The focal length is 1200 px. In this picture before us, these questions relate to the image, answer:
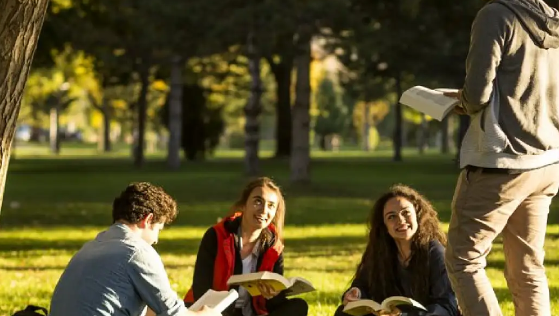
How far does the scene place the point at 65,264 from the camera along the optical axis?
47.8 ft

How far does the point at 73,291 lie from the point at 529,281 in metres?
2.47

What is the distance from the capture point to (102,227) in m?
20.6

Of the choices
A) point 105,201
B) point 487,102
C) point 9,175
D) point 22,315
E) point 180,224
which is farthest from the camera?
point 9,175

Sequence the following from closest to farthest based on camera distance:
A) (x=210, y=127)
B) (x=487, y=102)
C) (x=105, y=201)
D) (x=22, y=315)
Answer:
(x=487, y=102) < (x=22, y=315) < (x=105, y=201) < (x=210, y=127)

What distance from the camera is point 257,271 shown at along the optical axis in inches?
331

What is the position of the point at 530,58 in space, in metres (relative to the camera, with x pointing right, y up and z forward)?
(1.22, 0.48, 5.76)

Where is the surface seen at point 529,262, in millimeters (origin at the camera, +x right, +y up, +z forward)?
(1254, -522, 5949)

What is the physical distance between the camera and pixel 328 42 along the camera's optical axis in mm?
47217

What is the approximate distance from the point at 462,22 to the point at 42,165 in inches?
1061

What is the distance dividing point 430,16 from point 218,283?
88.1ft

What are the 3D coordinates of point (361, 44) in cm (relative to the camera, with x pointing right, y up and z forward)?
(263, 365, 3851)

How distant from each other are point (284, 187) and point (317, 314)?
19824 millimetres

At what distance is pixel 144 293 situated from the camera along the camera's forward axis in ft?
21.6

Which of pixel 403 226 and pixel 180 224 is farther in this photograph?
pixel 180 224

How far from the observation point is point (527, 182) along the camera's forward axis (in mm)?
5750

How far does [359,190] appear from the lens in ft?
103

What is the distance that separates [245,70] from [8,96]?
53832mm

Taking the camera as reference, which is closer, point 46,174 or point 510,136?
point 510,136

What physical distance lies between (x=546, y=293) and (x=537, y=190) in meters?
0.58

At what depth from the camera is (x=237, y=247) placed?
8.42 metres

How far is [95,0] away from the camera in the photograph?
25.8 m
